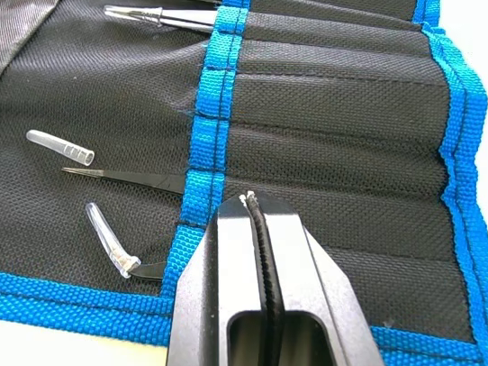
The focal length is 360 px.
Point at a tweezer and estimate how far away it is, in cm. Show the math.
Position in the image: (198, 20)
Endpoints: (111, 16), (215, 21)
Apparent size = √((215 - 111)² + (21 - 16)²) = 104 px
Physical size ≈ 4.3 cm
Depth = focal length × physical size / apparent size = 360 × 4.3 / 104 = 14.9 cm
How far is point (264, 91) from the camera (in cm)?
11.6
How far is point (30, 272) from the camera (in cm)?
9.8
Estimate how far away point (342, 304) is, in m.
0.061
